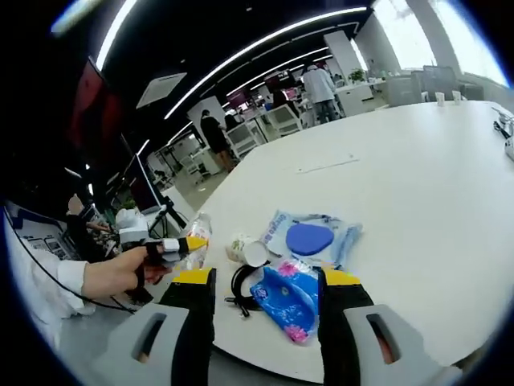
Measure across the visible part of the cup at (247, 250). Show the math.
Real span ~ 5.3 cm
Edge pixels: (244, 263), (251, 237)
Apparent span = sqrt((251 - 244)**2 + (263 - 237)**2) = 27 px
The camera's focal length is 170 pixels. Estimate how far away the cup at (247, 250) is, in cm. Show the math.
Depth = focal length * real span / apparent span = 170 * 5.3 / 27 = 33.4 cm
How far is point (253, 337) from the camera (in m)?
0.211
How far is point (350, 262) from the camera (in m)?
0.251
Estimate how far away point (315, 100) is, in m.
2.319
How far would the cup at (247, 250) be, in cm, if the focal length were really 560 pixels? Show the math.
Depth = focal length * real span / apparent span = 560 * 5.3 / 27 = 109.9 cm
